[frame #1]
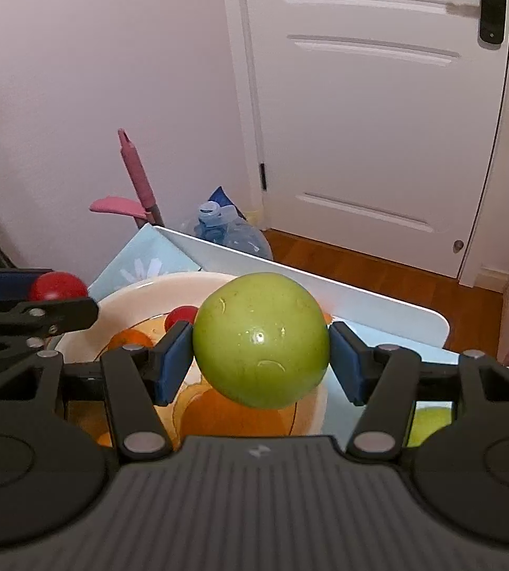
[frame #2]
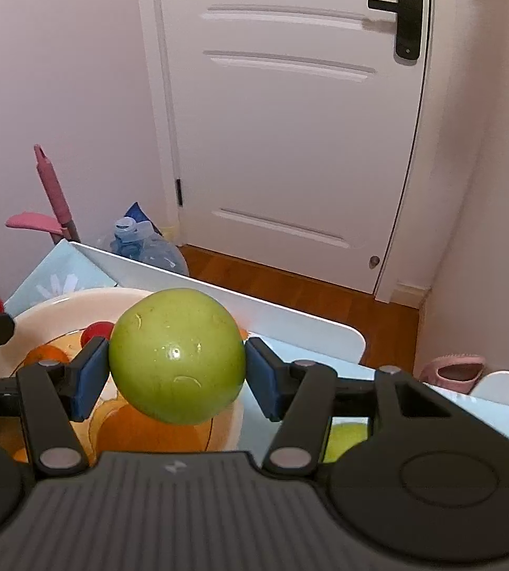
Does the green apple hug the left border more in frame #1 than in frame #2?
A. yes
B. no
B
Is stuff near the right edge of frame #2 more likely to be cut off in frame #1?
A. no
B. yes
B
